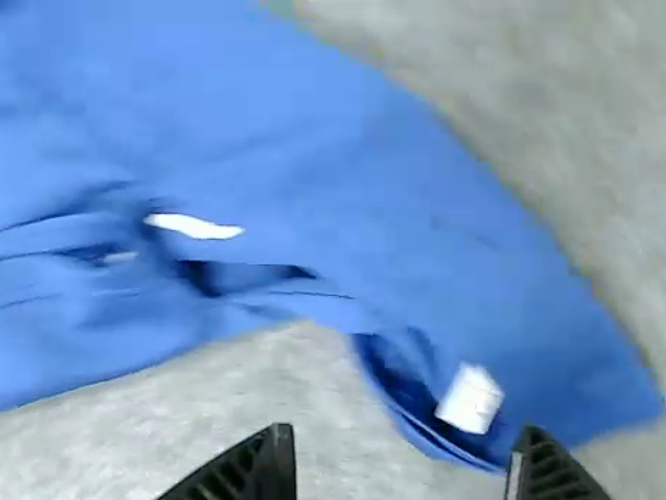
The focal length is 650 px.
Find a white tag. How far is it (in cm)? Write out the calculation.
Pixel: (468, 395)
Opposite edges: (457, 427), (488, 372)
Apparent size = √((488 - 457)² + (427 - 372)²) = 63 px
Physical size ≈ 2.6 cm
Depth = focal length · physical size / apparent size = 650 · 2.6 / 63 = 26.8 cm
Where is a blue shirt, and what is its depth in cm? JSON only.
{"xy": [312, 188], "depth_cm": 26.4}
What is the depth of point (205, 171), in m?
0.269
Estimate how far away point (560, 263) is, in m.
0.260
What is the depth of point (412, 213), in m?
0.262
